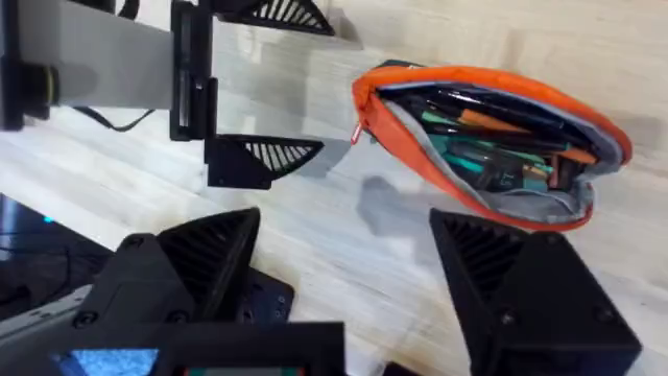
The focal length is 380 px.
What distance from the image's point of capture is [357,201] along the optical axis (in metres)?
0.419

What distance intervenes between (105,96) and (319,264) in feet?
0.934

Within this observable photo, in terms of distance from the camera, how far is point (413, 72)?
290 mm

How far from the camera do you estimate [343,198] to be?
0.424m

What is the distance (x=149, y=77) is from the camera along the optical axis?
257mm

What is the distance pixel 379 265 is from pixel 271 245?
13.3 cm

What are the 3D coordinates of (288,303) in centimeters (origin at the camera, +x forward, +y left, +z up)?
(45.2, 5.9, -14.3)

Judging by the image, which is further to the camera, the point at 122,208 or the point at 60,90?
the point at 122,208

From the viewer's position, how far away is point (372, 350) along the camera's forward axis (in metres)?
0.432

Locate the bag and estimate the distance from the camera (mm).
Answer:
(491, 136), 331 mm

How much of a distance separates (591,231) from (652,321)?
3.66 inches

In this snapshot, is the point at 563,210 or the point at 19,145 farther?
the point at 19,145

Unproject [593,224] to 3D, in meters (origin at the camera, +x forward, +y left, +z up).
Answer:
(0.347, -0.232, -0.038)

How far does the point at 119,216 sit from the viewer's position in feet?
1.765

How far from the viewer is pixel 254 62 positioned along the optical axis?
0.443 m

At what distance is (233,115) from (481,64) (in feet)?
0.925

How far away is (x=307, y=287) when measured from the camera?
0.451 m

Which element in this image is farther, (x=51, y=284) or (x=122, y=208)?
(x=51, y=284)
